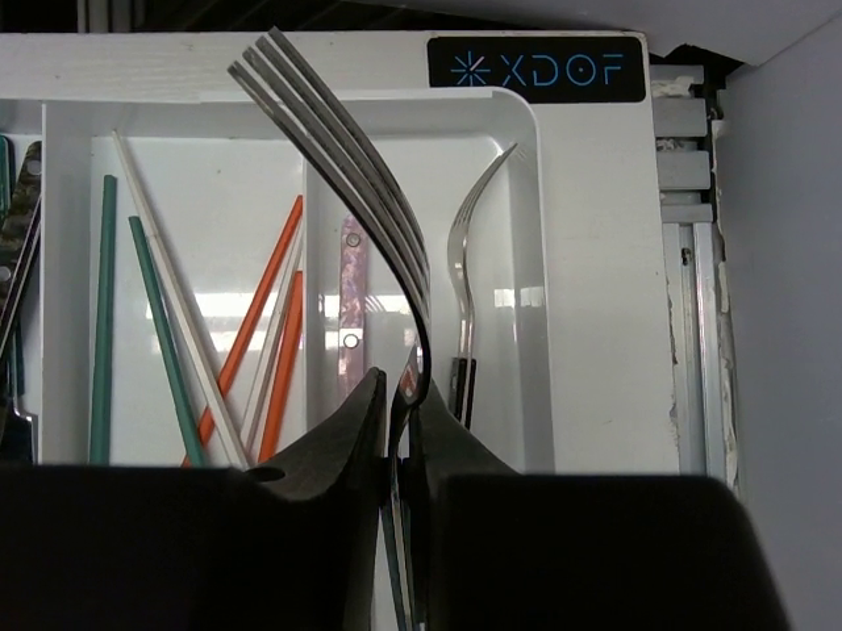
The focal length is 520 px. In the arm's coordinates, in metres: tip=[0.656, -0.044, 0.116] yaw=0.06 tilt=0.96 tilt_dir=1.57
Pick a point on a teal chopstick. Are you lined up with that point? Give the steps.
Teal chopstick: pixel (186, 414)
Spot straight below the gripper: (391, 372)
Error right in the image: about -0.090 m
Error up in the image: about -0.019 m
Image right, in the arm's axes = (cos(yaw), sin(yaw)) = (cos(0.06), sin(0.06)) = (0.998, 0.060)
Image up, in the arm's axes = (-sin(yaw), cos(yaw)) = (-0.060, 0.998)
Move = error right * image right + error up * image up = -0.090 * (0.998, 0.060) + (-0.019) * (-0.060, 0.998) = (-0.089, -0.024) m
Target = tip + move = (0.656, -0.044) + (-0.089, -0.024) = (0.567, -0.068) m
Length of the move = sqrt((-0.089)^2 + (-0.024)^2) = 0.092 m
Lined up (within 0.02 m)? 0.092 >= 0.02, so no
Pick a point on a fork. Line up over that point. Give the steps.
Fork: pixel (463, 373)
Spot straight below the gripper: (391, 372)
Error right in the image: about 0.033 m
Error up in the image: about 0.000 m
Image right, in the arm's axes = (cos(yaw), sin(yaw)) = (cos(0.06), sin(0.06)) = (0.998, 0.060)
Image up, in the arm's axes = (-sin(yaw), cos(yaw)) = (-0.060, 0.998)
Move = error right * image right + error up * image up = 0.033 * (0.998, 0.060) + 0.000 * (-0.060, 0.998) = (0.033, 0.002) m
Target = tip + move = (0.656, -0.044) + (0.033, 0.002) = (0.689, -0.042) m
Length of the move = sqrt(0.033^2 + 0.002^2) = 0.033 m
Lined up to begin with (within 0.02 m)? 0.033 >= 0.02, so no
